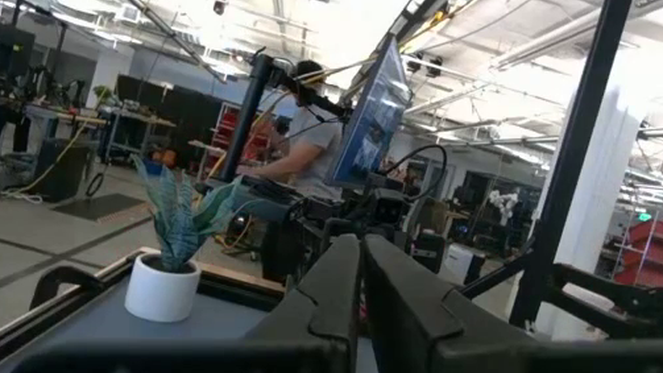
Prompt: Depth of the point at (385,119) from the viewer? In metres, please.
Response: approx. 1.33 m

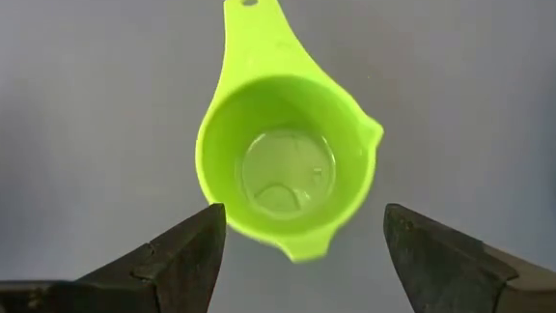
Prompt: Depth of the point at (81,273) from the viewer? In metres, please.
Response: approx. 0.17 m

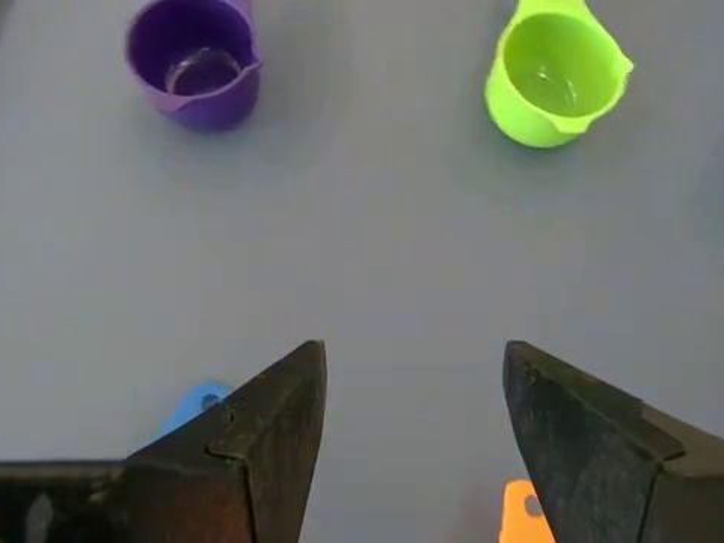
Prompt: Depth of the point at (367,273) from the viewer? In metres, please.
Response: approx. 0.30 m

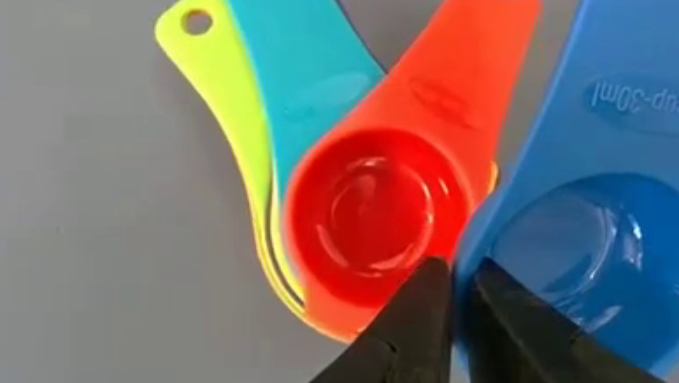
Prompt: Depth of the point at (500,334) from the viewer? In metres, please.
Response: approx. 0.07 m

